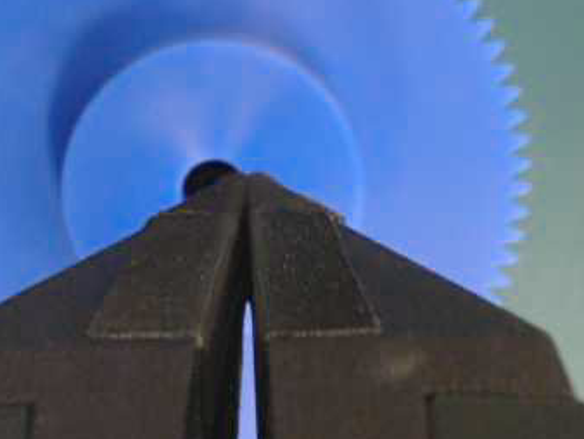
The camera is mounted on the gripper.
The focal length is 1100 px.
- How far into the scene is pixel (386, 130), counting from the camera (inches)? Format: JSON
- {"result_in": 8.8}
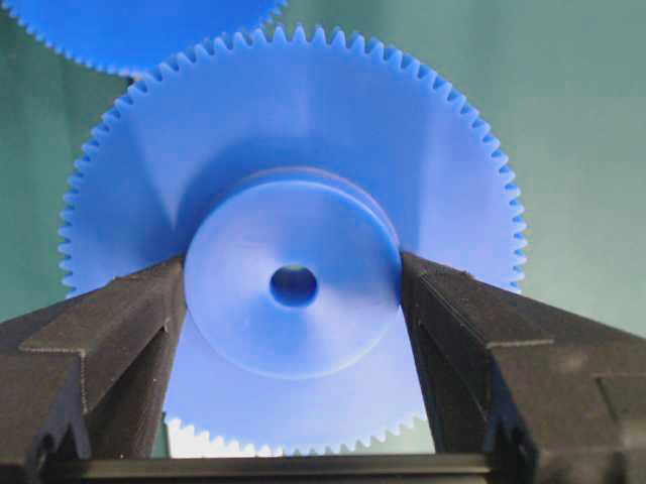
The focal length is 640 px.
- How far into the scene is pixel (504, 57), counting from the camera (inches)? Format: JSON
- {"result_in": 13.1}
